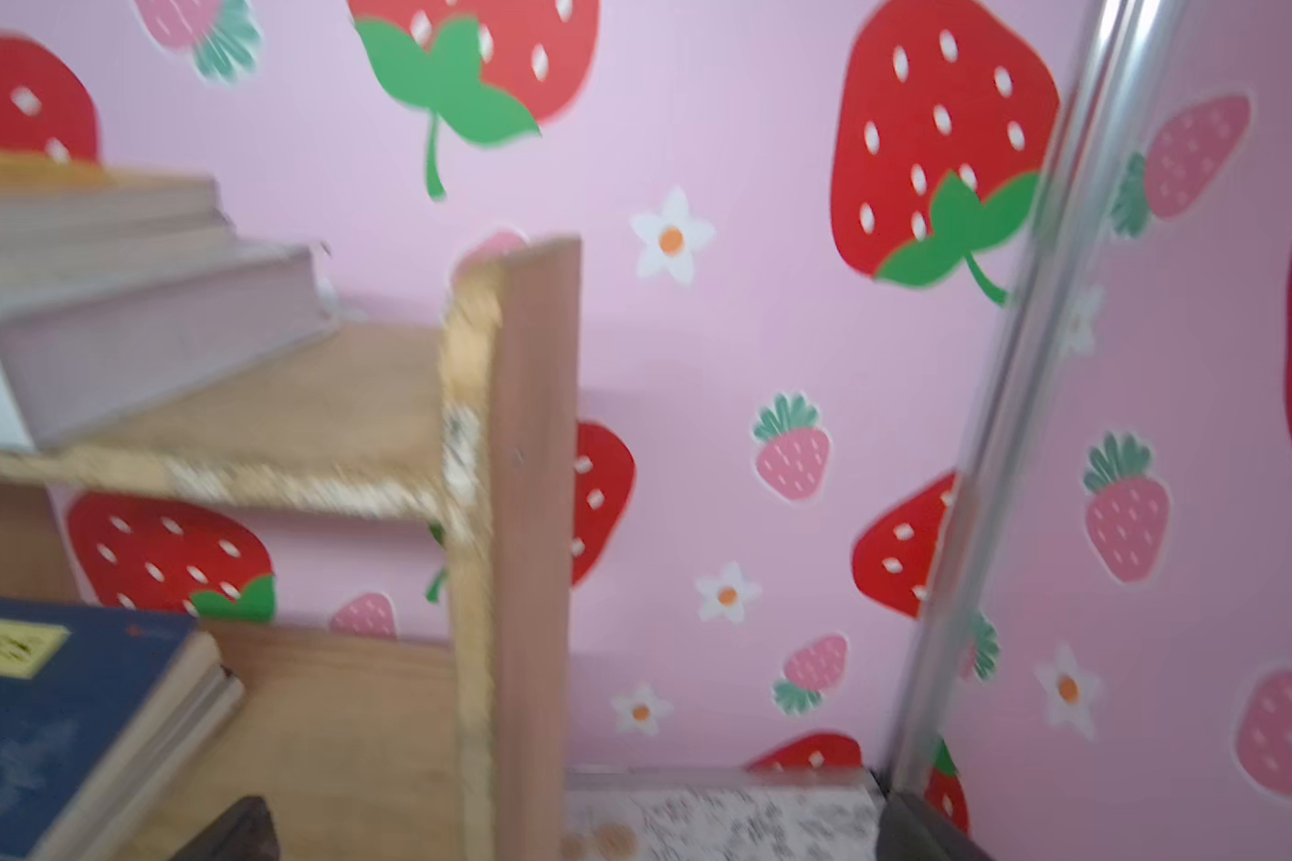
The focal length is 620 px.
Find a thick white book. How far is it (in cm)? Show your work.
Location: (11, 372)
Edge pixels: (16, 296), (30, 450)
Size in pixels = √((30 - 16)² + (450 - 296)²) = 155 px
True size ≈ 4.4 cm
Distance = focal length × true size / size in pixels = 620 × 4.4 / 155 = 17.6 cm
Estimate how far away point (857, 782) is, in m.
0.64
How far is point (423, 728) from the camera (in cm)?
37.7
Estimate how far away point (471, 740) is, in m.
0.21
